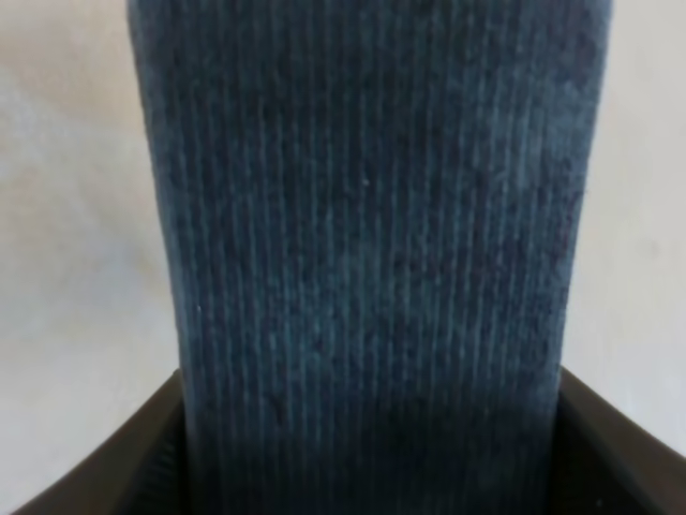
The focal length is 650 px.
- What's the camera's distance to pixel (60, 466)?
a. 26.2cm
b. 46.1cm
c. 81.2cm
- a
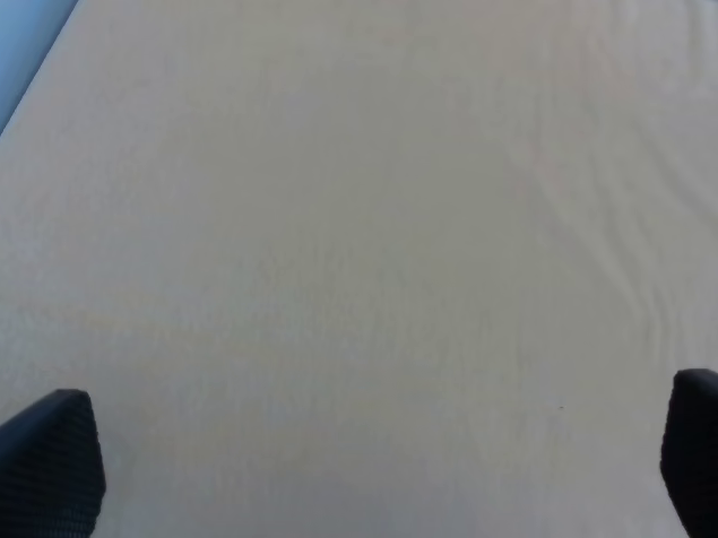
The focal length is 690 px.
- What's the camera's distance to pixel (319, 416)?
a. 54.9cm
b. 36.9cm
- b
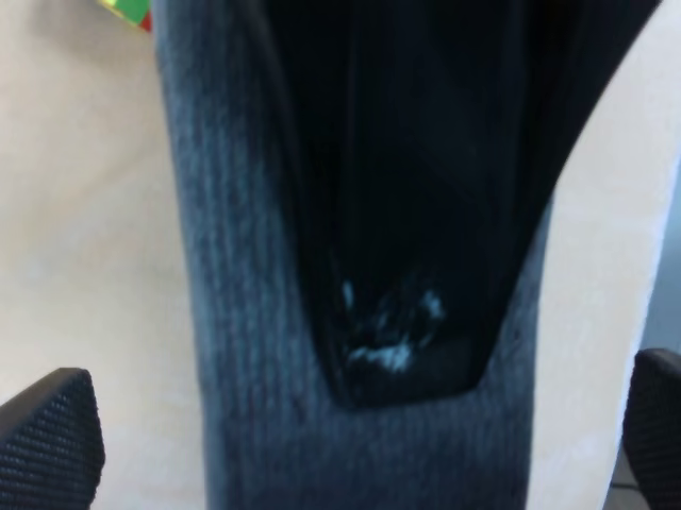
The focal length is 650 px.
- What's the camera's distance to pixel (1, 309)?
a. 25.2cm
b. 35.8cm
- b
